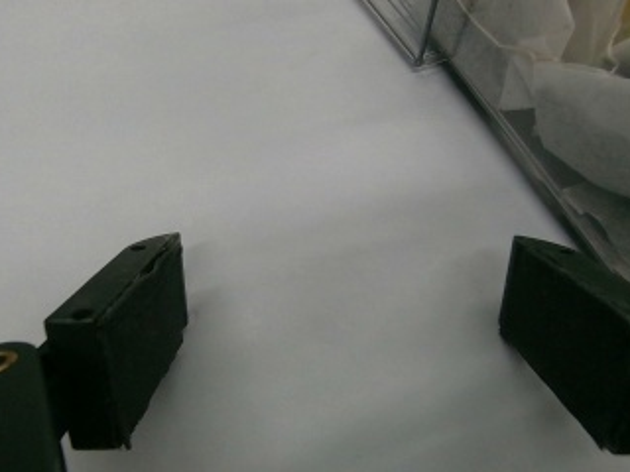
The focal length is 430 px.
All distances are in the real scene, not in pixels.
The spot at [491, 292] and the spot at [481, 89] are 0.072 m apart.
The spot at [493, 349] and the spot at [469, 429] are 0.023 m apart.
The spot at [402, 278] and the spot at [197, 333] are 0.057 m apart.
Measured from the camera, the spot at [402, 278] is 0.118 m away.
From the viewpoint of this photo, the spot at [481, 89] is 0.138 m away.
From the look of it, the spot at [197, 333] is 0.094 m from the camera.
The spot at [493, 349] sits 0.093 m from the camera.
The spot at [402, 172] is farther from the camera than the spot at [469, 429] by 0.035 m.
